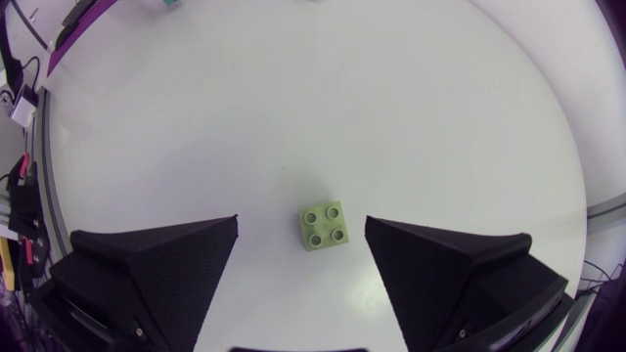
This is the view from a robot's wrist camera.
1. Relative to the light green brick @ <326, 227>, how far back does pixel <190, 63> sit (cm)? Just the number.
7.0
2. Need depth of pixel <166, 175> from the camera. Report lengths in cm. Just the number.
18.4
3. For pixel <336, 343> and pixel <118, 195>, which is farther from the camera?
pixel <118, 195>
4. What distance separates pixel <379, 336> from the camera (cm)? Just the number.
14.3
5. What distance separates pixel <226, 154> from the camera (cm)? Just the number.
19.1
